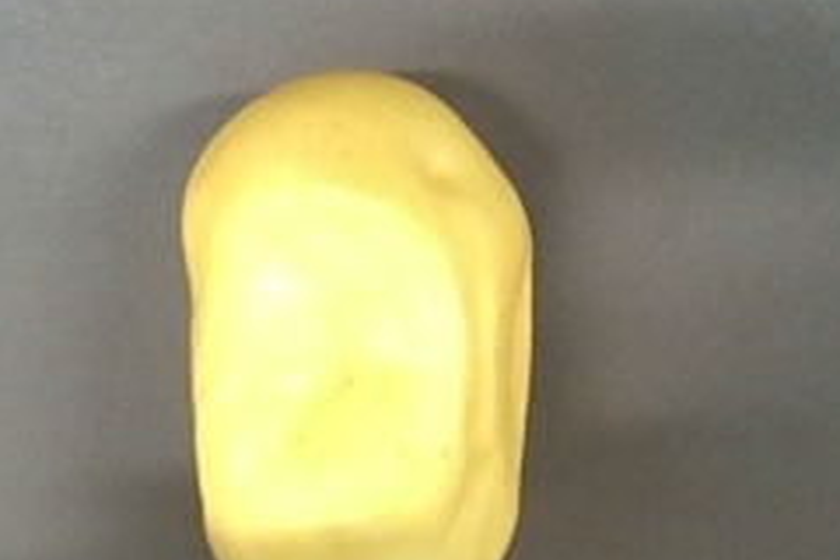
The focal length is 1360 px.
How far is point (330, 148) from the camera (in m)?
0.21
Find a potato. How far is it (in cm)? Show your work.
Pixel: (351, 362)
Endpoints: (190, 365), (533, 365)
Apparent size = 533 - 190 = 343 px
True size ≈ 5.4 cm
Depth = focal length * true size / apparent size = 1360 * 5.4 / 343 = 21.4 cm
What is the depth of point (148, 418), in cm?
25.1
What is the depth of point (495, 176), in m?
0.22
